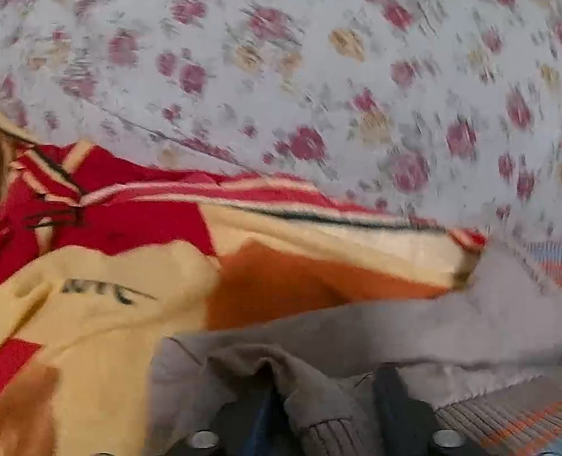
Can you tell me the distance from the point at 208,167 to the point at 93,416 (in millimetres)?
180

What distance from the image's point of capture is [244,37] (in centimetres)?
22.0

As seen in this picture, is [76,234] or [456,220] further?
[456,220]

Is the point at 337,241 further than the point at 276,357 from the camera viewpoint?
Yes

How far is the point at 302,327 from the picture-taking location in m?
0.13

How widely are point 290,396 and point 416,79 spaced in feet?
0.71

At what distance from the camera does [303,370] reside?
4.16 inches

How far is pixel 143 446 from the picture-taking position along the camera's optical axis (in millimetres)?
109

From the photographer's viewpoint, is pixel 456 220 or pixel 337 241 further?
pixel 456 220

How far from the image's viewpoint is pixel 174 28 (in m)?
0.22

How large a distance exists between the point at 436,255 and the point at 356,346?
0.411 ft

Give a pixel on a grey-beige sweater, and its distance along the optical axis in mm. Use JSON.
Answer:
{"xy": [440, 329], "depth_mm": 140}

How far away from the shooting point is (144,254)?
0.19 meters

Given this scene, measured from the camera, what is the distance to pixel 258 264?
194mm

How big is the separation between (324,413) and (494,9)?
30.0 centimetres

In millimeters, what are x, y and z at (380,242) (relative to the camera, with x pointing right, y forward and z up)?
(66, 225, -9)

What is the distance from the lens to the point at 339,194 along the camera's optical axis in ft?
0.80

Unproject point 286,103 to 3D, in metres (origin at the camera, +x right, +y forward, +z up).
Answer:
(0.002, 0.228, 0.085)
